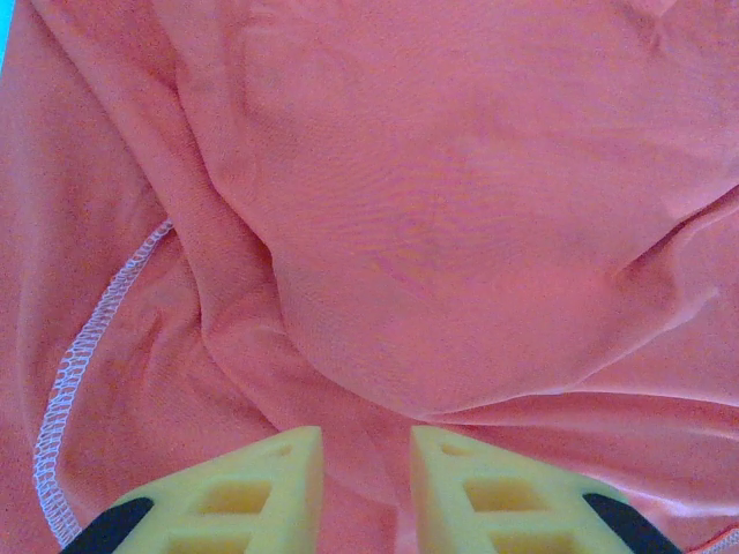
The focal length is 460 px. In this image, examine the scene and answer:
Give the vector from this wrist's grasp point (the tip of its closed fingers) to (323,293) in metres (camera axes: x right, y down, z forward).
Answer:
(-0.014, -0.030, 0.062)

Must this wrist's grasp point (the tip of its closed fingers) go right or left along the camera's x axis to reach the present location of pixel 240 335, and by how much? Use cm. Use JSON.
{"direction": "left", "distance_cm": 4.1}

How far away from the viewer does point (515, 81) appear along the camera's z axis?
0.535 ft

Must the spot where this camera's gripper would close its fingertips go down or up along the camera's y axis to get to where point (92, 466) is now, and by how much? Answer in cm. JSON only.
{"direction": "down", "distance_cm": 2.5}

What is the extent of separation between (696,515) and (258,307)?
0.737ft

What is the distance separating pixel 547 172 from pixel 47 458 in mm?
196

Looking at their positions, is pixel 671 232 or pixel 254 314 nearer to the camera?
pixel 254 314

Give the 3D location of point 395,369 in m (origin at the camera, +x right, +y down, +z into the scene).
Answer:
(0.012, 0.033, 0.165)

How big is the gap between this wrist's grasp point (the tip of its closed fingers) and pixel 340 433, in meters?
0.073

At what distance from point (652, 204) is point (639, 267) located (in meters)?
0.026

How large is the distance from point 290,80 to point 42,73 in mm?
71

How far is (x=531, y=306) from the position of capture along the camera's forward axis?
0.176m

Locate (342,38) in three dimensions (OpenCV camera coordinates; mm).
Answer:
(-7, -78, 147)

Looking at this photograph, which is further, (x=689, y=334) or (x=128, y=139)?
(x=689, y=334)

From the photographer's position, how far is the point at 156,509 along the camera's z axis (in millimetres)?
61

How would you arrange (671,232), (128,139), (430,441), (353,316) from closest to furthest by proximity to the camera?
(430,441) → (128,139) → (353,316) → (671,232)

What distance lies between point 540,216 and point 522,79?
5.1cm

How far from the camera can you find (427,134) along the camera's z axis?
15.7 cm

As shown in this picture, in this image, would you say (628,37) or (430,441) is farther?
(628,37)

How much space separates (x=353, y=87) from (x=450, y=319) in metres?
0.088

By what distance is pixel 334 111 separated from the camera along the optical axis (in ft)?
0.488

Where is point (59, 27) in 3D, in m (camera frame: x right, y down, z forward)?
(-0.086, -0.072, 0.128)

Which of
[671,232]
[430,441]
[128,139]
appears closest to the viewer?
[430,441]

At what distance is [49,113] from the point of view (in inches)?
5.11

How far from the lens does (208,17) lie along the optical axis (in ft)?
0.448

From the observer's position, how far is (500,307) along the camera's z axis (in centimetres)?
17.2

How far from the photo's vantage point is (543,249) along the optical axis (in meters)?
0.174
